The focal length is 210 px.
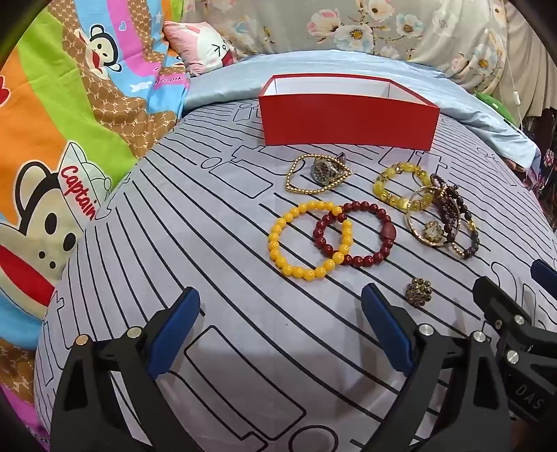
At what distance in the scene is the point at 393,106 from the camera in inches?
7.63

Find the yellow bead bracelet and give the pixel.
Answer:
(310, 240)

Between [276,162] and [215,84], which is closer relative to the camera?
[276,162]

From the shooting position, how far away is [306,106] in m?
0.21

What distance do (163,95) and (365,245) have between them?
1.800ft

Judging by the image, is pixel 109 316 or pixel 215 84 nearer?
pixel 109 316

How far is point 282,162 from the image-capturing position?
0.742 feet

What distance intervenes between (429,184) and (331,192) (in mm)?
111

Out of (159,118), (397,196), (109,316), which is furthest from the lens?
(159,118)

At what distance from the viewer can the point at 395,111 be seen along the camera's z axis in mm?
198

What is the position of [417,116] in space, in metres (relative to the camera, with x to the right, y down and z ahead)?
(0.170, -0.134, 0.196)

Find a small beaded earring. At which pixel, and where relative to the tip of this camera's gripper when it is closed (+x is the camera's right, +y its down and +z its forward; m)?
(418,290), offset (0.088, 0.006, -0.022)

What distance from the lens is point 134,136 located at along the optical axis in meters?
0.35

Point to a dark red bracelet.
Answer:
[355, 233]

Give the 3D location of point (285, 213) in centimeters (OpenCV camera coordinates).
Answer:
(0.6, -1.0, 16.8)

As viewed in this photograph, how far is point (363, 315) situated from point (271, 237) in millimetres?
83

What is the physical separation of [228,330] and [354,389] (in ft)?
0.27

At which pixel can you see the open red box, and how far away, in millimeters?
(348, 122), 220 millimeters

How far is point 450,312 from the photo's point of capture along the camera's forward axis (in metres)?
0.10

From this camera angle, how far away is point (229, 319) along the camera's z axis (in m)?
0.12

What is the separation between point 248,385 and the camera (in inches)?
3.62

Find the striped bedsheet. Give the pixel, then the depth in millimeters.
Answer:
[216, 243], 160 millimeters
